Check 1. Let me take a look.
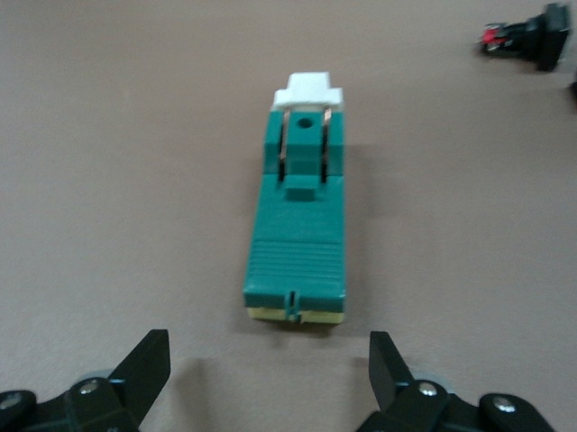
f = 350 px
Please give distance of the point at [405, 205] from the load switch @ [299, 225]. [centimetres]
7.9 cm.

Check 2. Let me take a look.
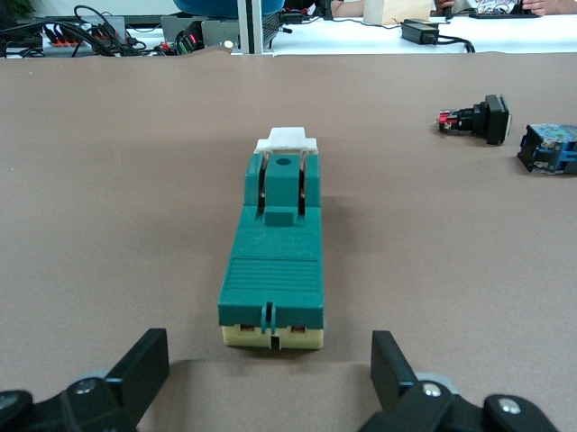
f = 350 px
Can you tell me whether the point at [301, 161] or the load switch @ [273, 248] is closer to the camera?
The load switch @ [273, 248].

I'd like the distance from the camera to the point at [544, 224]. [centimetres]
23.0 cm.

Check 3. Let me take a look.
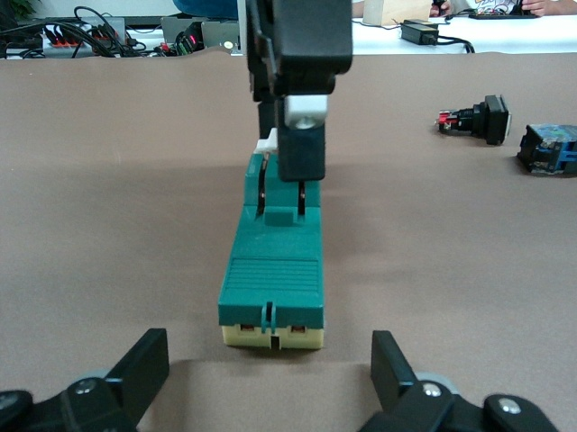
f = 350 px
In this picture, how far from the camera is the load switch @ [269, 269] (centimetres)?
15.4 cm.

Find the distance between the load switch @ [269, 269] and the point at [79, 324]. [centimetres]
9.8 cm.

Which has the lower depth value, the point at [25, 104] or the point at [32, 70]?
The point at [25, 104].

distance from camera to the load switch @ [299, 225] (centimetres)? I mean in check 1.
16.4 cm.

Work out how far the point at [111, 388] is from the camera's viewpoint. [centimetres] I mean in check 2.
11.1 cm.

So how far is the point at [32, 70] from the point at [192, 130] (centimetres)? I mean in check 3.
43.0 cm.

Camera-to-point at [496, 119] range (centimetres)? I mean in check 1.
25.5 cm.

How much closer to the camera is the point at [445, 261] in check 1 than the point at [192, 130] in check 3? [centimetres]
18.3 cm.

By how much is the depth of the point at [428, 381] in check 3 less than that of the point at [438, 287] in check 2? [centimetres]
7.8 cm.

